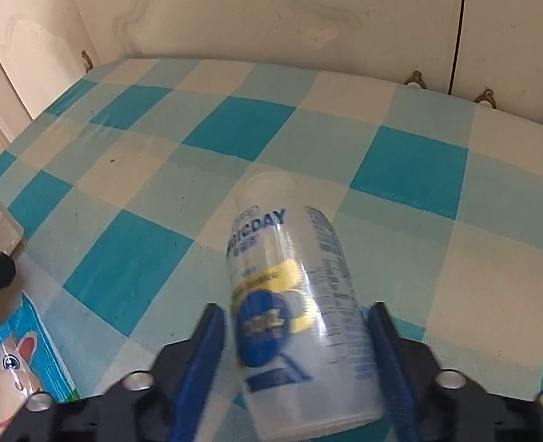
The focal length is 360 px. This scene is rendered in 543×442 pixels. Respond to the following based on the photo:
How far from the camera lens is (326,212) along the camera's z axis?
0.167 m

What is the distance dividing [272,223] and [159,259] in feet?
0.246

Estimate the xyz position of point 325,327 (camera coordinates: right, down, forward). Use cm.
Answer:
(1.5, 3.0, 9.4)

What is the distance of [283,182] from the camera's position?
13.5cm

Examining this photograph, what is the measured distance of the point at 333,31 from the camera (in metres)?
0.228

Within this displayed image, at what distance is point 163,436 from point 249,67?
265mm

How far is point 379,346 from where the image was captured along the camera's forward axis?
95mm

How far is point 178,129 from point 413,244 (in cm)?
16.7

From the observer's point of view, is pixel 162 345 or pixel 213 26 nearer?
pixel 162 345

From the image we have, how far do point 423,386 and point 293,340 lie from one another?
3.7 cm

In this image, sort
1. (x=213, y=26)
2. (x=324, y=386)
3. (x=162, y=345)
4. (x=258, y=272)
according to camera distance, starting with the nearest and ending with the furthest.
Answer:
(x=324, y=386) < (x=258, y=272) < (x=162, y=345) < (x=213, y=26)

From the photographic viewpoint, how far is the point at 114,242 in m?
0.177

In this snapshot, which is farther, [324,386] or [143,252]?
[143,252]

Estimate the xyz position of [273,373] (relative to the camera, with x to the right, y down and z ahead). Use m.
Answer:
(0.000, 0.041, 0.090)

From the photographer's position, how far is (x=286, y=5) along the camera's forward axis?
228mm

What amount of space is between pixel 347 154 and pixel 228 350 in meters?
0.120

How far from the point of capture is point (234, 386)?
4.86 inches

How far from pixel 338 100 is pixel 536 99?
141mm

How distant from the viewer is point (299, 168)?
18.8 centimetres

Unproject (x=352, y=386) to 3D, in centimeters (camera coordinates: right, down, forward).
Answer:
(2.1, 4.5, 8.6)

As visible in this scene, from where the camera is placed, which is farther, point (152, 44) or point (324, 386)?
point (152, 44)

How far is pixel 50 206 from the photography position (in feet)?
0.676

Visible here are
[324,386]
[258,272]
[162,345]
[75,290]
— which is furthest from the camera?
[75,290]
